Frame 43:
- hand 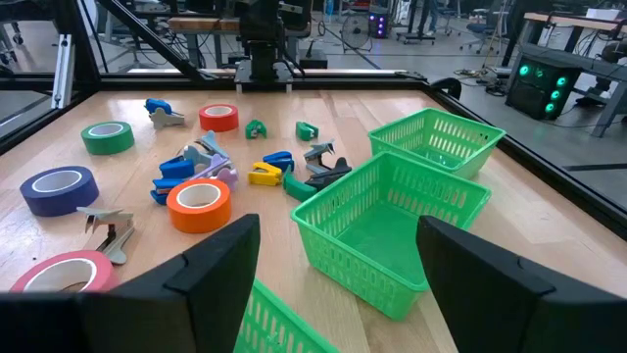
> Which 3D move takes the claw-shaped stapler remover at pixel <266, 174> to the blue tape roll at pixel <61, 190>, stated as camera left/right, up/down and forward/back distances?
Left: 19.8cm; down: 1.5cm; back: 5.8cm
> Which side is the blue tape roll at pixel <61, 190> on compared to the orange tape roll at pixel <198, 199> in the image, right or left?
Left
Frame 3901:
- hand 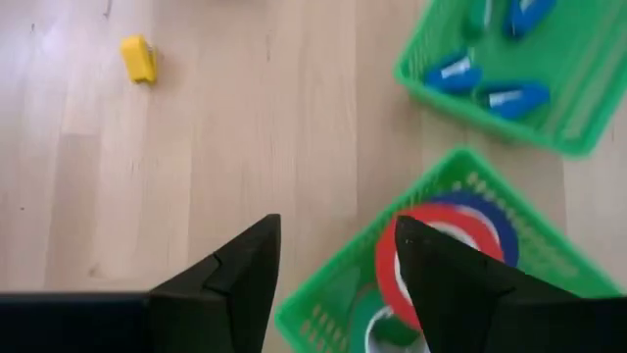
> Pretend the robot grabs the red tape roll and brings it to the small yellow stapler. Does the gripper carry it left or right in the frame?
Left
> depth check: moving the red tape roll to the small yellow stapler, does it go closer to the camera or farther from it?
Farther
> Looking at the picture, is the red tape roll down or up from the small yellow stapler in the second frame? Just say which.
Down
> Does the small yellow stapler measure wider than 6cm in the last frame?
No
